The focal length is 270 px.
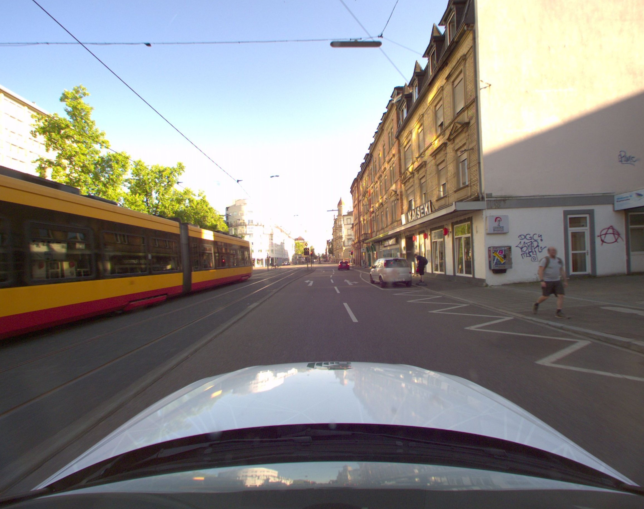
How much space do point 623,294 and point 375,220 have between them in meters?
29.2

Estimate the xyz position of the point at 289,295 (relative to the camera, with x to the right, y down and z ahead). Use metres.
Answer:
(-1.41, 1.78, 11.72)

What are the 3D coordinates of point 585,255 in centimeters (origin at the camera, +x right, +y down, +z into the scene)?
(1242, 4, 1249)

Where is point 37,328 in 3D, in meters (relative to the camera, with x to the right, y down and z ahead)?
(-5.89, 1.51, 5.65)

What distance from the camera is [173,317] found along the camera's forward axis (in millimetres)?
7438

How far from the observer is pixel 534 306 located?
7053 mm

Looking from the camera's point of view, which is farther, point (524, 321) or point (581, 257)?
point (581, 257)

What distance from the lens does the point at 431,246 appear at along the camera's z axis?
1843 centimetres

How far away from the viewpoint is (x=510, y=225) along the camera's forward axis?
12.5 meters

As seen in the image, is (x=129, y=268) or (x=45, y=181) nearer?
(x=45, y=181)

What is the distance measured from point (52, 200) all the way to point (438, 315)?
31.2ft

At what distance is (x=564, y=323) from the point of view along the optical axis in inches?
226

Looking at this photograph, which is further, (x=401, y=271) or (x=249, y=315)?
(x=401, y=271)

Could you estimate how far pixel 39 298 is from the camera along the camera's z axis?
5.60 meters

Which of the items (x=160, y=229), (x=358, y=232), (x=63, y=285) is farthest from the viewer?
(x=358, y=232)

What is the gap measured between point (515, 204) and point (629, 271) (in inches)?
247

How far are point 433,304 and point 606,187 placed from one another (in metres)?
11.5

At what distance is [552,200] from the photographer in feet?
40.8

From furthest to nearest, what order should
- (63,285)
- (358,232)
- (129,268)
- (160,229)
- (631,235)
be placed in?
(358,232) > (631,235) > (160,229) > (129,268) > (63,285)

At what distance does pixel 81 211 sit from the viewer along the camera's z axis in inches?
265

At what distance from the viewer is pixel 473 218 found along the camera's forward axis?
13.3m

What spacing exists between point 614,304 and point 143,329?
470 inches

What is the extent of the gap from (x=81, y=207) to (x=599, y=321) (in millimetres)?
12217
